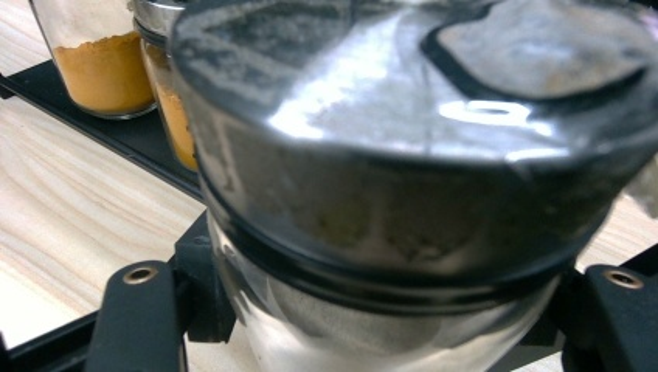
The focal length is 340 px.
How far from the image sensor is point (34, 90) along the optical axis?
0.258m

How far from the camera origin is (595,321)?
6.1 cm

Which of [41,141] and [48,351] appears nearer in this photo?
[48,351]

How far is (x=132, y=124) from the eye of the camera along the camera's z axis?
0.244 meters

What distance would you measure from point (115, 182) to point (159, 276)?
191mm

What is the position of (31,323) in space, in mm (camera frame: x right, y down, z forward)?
(-145, 68, 164)

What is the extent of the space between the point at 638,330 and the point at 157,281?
8.5cm

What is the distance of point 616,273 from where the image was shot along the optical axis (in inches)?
2.67

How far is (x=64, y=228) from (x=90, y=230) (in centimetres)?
1.5

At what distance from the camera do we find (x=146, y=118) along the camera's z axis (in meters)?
0.250

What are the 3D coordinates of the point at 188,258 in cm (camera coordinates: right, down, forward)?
(-3.1, 1.6, 7.3)

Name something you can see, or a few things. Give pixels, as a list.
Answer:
- shiny metal lid (388, 155)

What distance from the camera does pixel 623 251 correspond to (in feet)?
0.730

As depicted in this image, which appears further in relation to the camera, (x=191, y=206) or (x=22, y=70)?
(x=22, y=70)

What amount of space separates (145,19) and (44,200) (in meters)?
0.139

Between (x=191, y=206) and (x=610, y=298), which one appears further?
(x=191, y=206)

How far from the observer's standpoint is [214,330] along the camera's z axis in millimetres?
75

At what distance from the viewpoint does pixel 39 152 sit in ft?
0.768
